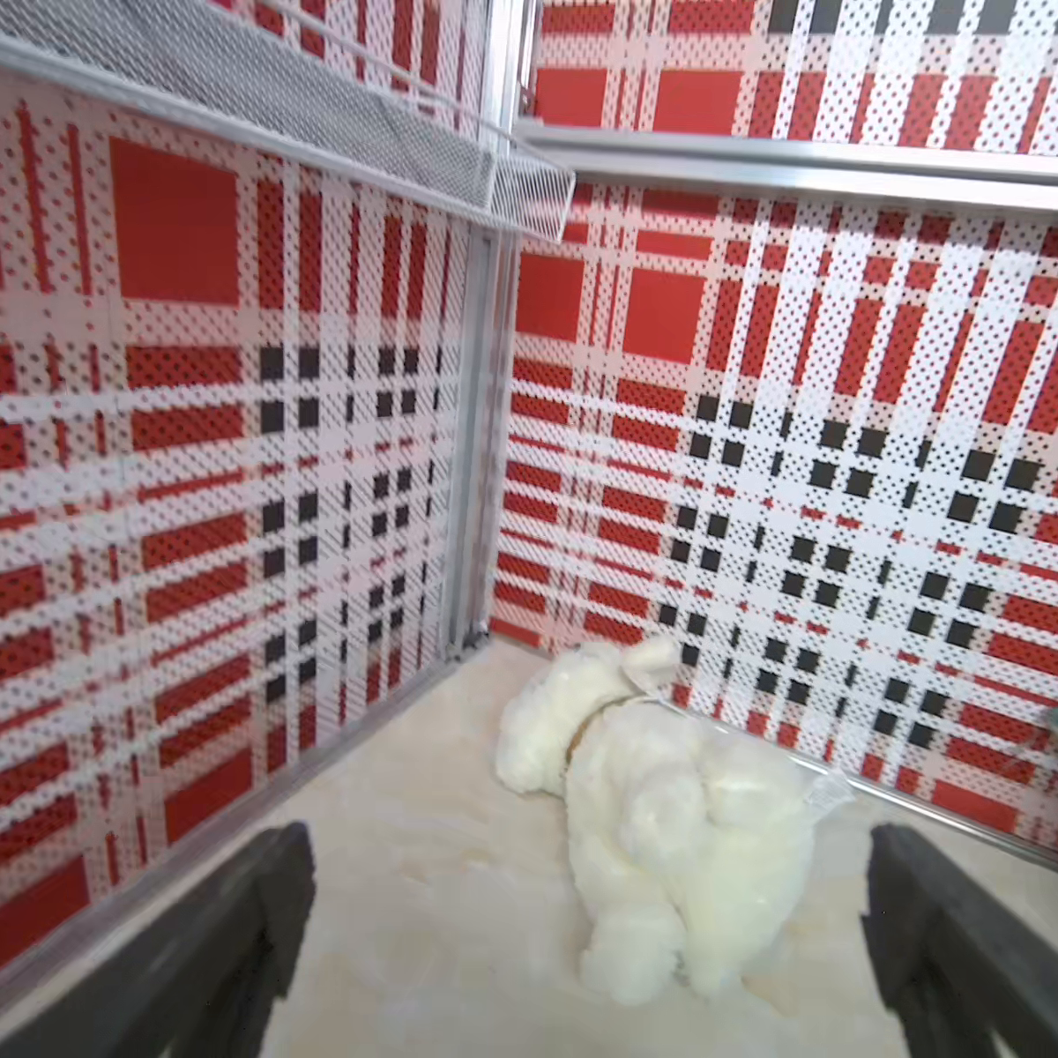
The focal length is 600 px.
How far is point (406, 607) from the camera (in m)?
0.577
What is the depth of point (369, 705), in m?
0.557
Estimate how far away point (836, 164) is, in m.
0.421
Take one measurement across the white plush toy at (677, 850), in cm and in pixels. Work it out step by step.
Actual size ~ 21.5 cm
Edge pixels: (503, 715), (780, 931)
Apparent size = sqrt((780 - 503)**2 + (931 - 715)**2) = 351 px
